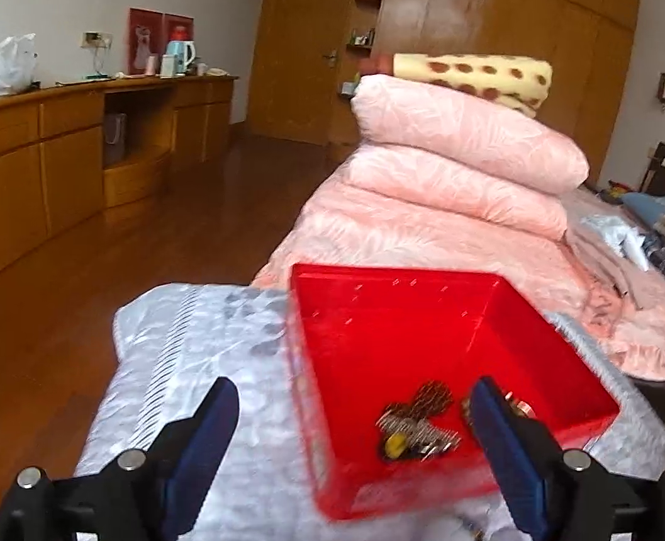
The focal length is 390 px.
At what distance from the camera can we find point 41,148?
1.114 meters

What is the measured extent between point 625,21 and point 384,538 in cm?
418.4

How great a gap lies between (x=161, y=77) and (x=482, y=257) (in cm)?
184.3

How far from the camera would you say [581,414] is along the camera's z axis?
0.282 m

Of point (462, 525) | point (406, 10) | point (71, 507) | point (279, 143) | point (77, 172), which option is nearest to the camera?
point (71, 507)

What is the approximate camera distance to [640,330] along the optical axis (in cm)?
76.1

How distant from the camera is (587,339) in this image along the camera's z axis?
44.9cm

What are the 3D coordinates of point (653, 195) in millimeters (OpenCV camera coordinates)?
(2245, -565, 2001)

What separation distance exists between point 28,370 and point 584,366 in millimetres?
1212

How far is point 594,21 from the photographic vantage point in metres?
2.354

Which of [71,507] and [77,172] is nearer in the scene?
[71,507]

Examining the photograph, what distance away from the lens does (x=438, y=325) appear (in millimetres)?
432

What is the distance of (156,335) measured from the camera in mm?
343

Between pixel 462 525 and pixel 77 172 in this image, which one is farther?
pixel 77 172

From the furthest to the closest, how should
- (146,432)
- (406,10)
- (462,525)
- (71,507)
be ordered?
(406,10) → (146,432) → (462,525) → (71,507)

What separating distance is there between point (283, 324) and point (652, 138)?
10.681 ft

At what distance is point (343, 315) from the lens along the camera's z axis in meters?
0.409

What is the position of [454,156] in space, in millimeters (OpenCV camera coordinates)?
(307, -293, 925)

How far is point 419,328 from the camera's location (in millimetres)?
425

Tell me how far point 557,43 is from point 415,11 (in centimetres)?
128.9

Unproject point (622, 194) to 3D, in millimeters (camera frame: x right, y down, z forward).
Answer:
(1800, -500, 1895)

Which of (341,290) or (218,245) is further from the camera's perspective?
(218,245)

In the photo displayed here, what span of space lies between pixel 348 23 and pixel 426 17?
835mm
